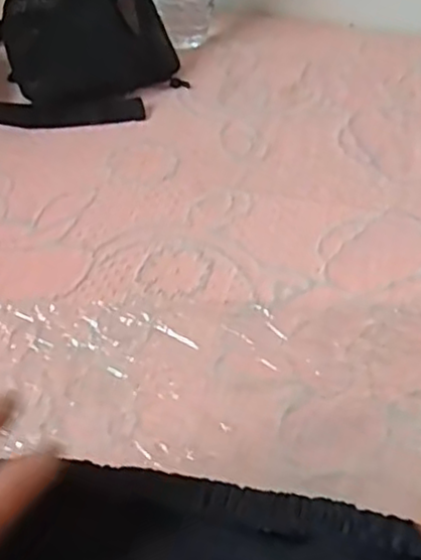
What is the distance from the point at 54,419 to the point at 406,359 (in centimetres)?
24.5

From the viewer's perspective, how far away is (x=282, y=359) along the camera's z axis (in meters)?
0.497

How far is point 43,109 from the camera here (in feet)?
2.254

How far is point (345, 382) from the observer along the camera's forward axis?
48.6 cm

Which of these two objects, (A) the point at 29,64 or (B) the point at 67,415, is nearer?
(B) the point at 67,415

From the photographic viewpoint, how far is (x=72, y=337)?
503mm

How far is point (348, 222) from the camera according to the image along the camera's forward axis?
0.603 m

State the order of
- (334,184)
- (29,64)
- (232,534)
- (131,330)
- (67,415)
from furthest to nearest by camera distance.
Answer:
(29,64) > (334,184) > (131,330) > (67,415) > (232,534)

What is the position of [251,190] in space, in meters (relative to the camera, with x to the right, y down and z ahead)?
(0.036, -0.078, 0.628)

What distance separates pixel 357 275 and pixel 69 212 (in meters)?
0.243

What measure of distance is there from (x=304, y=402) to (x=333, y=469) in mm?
51

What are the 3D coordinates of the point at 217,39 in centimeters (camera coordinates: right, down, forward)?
(0.7, -27.0, 80.5)

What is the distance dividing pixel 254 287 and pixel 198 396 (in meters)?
0.110

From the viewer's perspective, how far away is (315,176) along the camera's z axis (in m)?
0.642

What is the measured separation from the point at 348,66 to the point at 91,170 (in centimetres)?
32.2

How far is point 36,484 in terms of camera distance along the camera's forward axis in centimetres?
27.2

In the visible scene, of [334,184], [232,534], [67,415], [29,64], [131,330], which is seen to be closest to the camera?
[232,534]

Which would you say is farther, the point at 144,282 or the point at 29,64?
the point at 29,64

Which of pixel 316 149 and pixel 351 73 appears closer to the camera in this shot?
pixel 316 149

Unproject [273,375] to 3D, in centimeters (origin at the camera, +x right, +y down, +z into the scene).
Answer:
(4.3, 6.5, 48.7)

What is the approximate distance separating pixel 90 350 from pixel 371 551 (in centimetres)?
25.8

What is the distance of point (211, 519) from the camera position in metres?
0.310

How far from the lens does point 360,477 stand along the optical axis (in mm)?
438
